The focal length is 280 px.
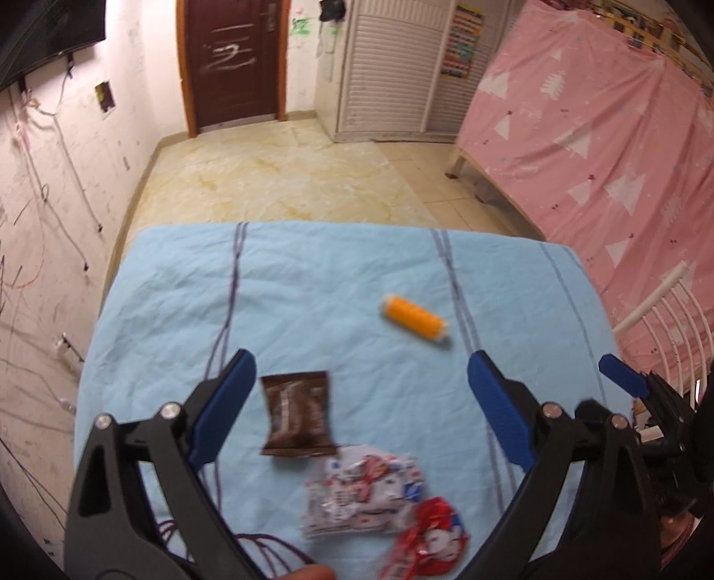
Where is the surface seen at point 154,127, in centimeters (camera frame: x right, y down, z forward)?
(-174.9, -130.5, 155.5)

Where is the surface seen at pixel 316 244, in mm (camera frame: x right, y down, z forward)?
(-42, -36, 258)

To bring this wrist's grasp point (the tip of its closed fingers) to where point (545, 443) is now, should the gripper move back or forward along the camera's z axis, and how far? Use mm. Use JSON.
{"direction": "back", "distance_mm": 80}

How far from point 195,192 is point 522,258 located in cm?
174.8

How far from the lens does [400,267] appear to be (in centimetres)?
25.6

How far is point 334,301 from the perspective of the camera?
0.738 ft

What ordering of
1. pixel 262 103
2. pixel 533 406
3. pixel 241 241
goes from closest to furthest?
pixel 533 406 → pixel 241 241 → pixel 262 103

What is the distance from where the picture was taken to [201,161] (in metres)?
1.63

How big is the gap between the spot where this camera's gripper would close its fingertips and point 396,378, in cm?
7.8

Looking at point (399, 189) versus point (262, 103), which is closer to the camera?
point (399, 189)

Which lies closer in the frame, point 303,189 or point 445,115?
point 303,189

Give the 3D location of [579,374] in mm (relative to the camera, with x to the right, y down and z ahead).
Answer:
(228, 98, 208)

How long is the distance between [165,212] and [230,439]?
165.9cm

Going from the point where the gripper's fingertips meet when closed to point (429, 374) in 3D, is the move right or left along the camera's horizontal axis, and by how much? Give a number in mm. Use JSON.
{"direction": "right", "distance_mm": 53}

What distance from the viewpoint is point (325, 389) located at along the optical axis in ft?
0.59

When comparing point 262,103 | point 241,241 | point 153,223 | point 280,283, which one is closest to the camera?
point 280,283

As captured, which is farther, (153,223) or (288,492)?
(153,223)

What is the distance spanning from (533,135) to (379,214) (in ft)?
3.29

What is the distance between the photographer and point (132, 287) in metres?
0.19

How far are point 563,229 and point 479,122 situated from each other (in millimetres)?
840

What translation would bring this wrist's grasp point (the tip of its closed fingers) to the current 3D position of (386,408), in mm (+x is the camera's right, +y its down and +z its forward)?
(18, 54, 49)

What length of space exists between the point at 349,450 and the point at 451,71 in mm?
2481

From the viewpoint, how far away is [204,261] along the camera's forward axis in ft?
0.74

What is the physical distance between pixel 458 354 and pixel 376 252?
0.12 metres

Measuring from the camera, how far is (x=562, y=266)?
30.0cm

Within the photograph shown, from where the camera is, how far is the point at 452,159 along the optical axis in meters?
1.74

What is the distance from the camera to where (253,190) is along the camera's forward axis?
1.48 metres
